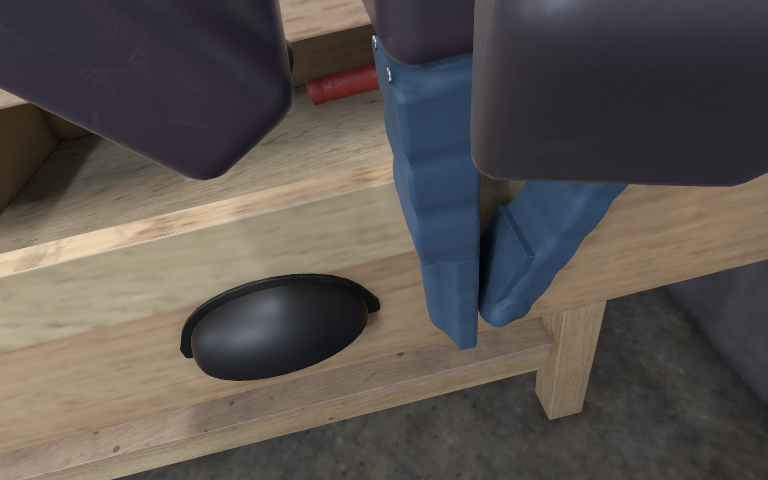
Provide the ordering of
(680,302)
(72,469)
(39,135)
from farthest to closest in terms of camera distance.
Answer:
1. (680,302)
2. (72,469)
3. (39,135)

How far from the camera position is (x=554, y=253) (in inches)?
6.95

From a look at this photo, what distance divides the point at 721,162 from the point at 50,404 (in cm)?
30.5

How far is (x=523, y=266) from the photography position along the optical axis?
182 millimetres

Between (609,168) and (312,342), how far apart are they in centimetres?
19.0

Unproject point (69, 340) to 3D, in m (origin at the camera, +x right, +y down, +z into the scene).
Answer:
(-0.149, 0.048, 0.216)

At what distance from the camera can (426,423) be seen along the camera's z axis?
0.969 metres

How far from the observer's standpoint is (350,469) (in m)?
0.923

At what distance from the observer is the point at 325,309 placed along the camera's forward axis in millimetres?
213

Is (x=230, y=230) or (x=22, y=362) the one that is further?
(x=22, y=362)

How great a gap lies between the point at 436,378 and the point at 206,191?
0.543 metres

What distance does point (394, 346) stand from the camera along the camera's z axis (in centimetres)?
26.2

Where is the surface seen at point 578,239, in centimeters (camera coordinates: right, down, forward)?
(7.5, 0.0, 17.5)

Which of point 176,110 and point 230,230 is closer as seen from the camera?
point 176,110

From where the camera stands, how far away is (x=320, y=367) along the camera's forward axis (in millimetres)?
262

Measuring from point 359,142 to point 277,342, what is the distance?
276 mm

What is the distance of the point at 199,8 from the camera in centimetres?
9.0

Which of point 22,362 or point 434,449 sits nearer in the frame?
point 22,362

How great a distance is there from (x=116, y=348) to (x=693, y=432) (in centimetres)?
101.9

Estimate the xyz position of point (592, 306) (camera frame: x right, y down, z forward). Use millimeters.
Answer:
(327, 104, 712)

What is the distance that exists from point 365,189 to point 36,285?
14.6cm

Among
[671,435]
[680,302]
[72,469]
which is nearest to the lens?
[72,469]

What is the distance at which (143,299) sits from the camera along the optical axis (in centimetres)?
20.8
